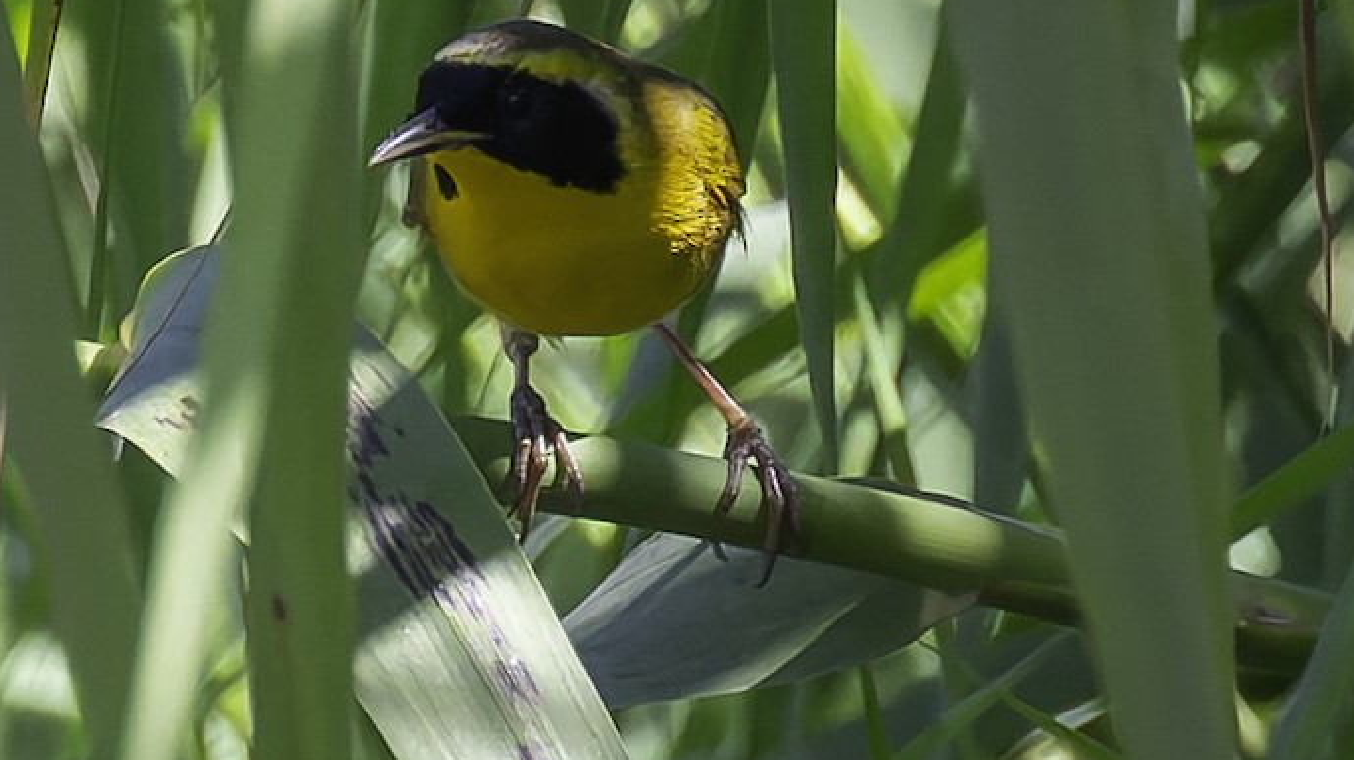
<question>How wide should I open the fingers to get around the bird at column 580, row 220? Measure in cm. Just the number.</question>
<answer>4.4</answer>
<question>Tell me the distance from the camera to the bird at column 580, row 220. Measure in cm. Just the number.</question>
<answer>49.1</answer>
